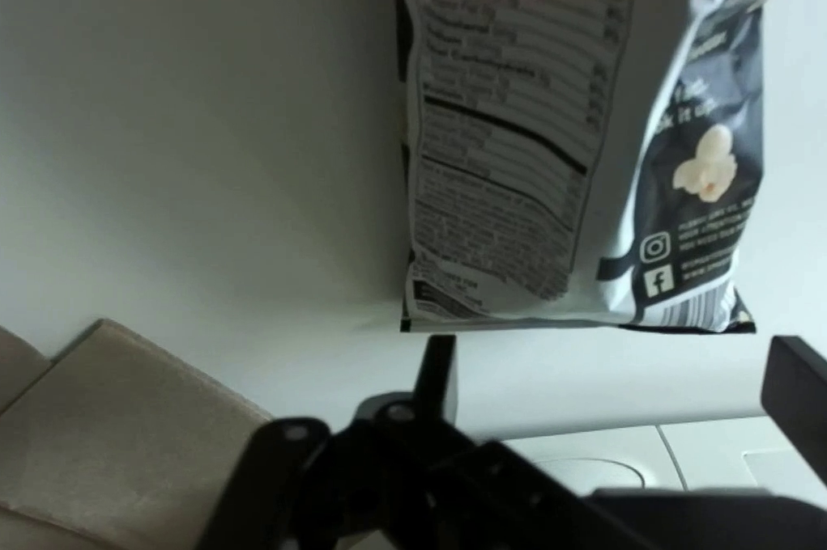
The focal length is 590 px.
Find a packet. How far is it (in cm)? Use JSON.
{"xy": [509, 162], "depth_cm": 15.2}
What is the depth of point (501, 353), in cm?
24.5
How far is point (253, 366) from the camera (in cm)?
22.8
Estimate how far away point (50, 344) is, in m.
0.208
